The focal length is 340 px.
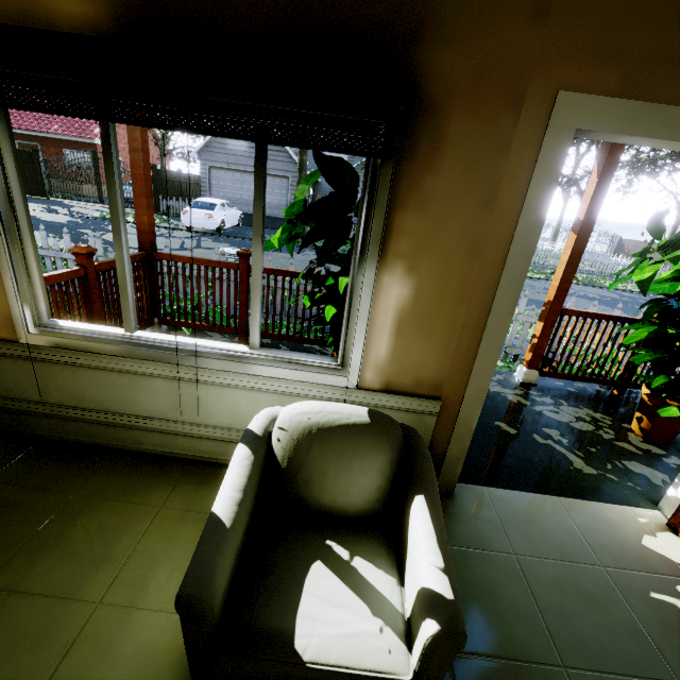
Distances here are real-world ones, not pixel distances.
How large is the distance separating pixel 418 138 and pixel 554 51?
1.97 ft

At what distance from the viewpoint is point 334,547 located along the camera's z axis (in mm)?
1297

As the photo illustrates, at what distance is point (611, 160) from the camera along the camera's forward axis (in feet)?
10.1

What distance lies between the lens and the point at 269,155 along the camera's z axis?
66.7ft

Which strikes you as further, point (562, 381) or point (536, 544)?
point (562, 381)

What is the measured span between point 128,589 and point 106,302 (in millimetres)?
2493

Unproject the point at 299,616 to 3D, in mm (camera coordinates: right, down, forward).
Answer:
(-129, 874, 1074)

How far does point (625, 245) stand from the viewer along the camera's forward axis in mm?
38125

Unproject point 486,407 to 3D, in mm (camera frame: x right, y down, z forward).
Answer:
(1444, 667, 3361)

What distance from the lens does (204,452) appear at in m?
2.23

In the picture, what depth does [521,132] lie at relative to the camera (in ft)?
4.87

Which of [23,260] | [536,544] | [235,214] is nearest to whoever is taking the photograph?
[23,260]

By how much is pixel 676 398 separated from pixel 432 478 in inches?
132

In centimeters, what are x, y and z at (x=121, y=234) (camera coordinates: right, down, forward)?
(-115, -55, 178)

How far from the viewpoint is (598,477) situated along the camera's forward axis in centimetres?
261

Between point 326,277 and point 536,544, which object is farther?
point 326,277

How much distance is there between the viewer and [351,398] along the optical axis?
201cm

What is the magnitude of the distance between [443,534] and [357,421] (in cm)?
50

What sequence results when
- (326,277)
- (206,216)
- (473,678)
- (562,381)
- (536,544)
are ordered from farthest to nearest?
(206,216), (562,381), (326,277), (536,544), (473,678)

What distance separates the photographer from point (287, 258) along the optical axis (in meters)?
12.8

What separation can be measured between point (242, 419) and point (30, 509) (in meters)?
1.15

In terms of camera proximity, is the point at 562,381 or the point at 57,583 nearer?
the point at 57,583

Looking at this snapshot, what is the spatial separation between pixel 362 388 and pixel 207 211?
16253 millimetres
